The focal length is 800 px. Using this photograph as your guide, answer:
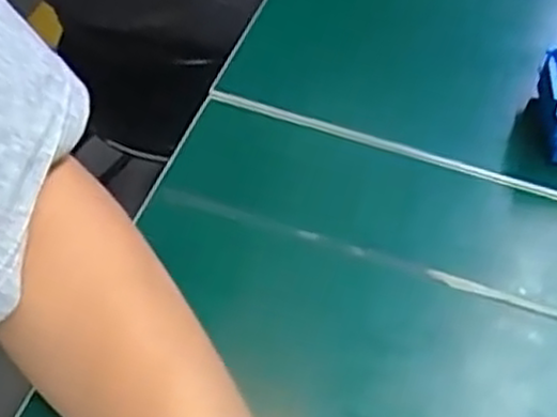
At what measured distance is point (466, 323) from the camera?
0.381 m

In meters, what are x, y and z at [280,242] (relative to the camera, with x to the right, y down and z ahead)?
(0.001, 0.018, 0.405)

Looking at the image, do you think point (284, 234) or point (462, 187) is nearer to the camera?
point (284, 234)

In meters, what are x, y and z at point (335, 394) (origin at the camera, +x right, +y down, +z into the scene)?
(0.026, 0.084, 0.355)

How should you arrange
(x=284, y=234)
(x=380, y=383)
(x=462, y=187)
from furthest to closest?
(x=462, y=187) > (x=284, y=234) > (x=380, y=383)

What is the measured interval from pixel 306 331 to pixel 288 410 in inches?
1.59

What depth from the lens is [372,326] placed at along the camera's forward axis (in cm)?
37.5

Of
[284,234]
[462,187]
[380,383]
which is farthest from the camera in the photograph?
[462,187]

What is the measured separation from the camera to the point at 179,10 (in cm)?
81.2

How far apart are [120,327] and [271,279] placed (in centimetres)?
10.8

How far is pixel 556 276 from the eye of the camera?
0.404m

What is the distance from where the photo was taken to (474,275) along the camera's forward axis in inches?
15.84

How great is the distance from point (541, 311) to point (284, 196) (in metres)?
0.171

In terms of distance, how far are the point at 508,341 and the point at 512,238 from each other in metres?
0.066

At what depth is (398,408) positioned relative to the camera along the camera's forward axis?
13.92 inches

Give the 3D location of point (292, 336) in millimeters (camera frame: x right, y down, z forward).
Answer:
(7, 60, 372)

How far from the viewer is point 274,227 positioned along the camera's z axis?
1.352 feet

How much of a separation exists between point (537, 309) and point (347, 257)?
96mm

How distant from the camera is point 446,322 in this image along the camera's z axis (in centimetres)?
38.1

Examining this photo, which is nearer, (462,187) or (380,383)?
(380,383)

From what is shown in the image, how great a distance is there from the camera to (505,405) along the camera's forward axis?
357 millimetres

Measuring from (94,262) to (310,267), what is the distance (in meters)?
0.115
